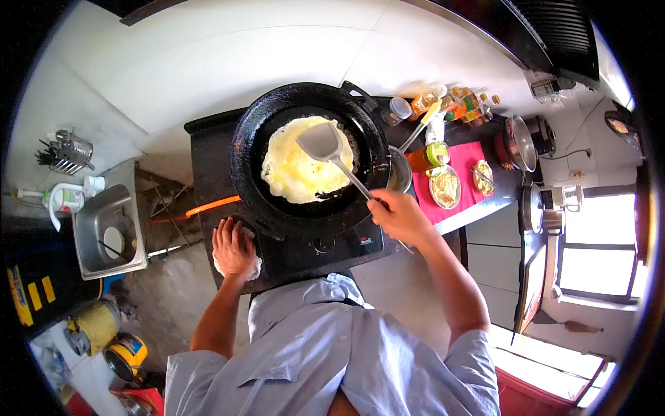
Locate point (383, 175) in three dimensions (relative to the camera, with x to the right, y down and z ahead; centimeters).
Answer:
(13.7, -9.0, 50.2)

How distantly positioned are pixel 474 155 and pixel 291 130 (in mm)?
863

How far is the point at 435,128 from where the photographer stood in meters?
0.688

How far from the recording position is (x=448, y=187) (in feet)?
2.359

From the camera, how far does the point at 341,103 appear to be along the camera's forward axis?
1.592 feet

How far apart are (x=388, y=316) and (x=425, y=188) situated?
1.786 ft

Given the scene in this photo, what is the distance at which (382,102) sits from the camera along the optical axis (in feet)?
2.282

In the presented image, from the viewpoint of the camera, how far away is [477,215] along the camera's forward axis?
80.4cm

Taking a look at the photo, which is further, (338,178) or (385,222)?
(338,178)

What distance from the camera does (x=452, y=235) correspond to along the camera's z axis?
1.632 meters

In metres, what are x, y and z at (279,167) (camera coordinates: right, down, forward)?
(-0.107, -0.102, 0.469)

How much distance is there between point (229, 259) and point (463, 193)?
0.925 m

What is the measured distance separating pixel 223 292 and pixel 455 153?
1.001m

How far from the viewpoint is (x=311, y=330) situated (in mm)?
295

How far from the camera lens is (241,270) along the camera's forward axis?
0.515 m

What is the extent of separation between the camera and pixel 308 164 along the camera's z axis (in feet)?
1.590

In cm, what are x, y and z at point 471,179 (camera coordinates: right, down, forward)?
(65.3, -15.2, 79.5)

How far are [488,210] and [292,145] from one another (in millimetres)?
962

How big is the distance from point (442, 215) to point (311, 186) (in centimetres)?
56.3
